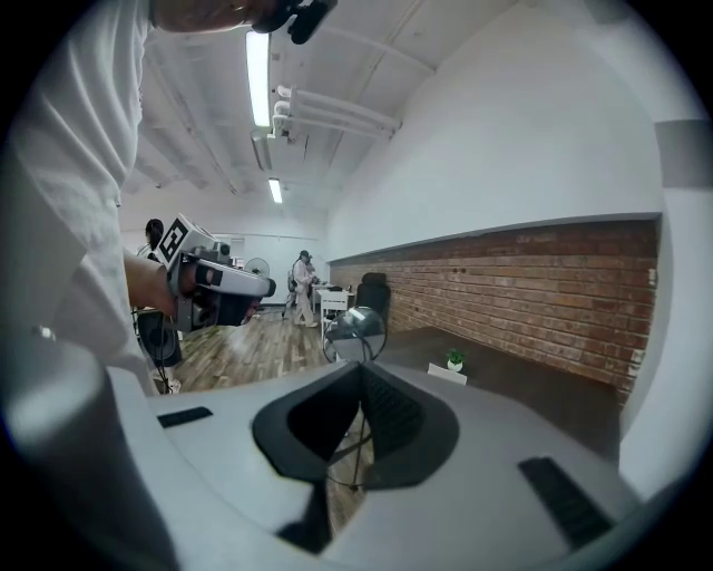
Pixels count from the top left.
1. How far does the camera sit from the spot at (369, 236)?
~2.23 m
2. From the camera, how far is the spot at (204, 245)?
~0.21 m
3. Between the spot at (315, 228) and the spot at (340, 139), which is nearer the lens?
the spot at (340, 139)
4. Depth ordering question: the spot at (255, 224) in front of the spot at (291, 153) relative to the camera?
no
